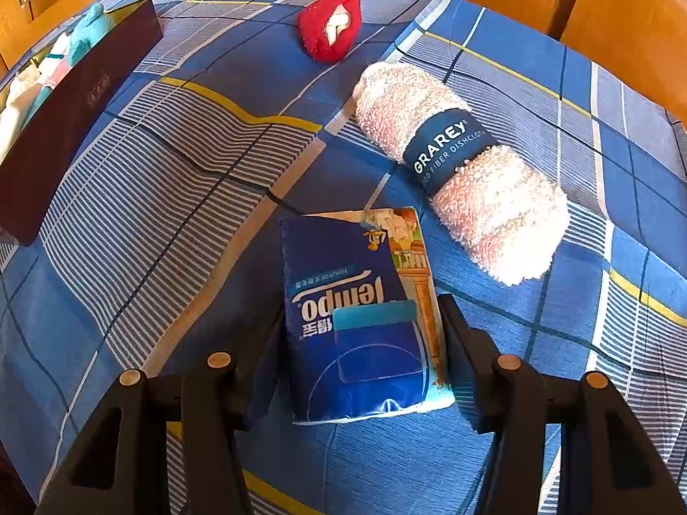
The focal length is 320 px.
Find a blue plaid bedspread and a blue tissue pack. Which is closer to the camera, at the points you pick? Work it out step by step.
Blue plaid bedspread: at (229, 133), depth ≈ 16.9 cm
Blue tissue pack: at (363, 323), depth ≈ 9.2 cm
Comparison: 9.2 < 16.9
Closer to the camera: blue tissue pack
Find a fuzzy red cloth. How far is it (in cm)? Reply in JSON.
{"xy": [312, 22], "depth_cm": 19.0}
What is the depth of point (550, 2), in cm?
26.1
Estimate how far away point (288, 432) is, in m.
0.092
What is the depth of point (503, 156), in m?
0.119
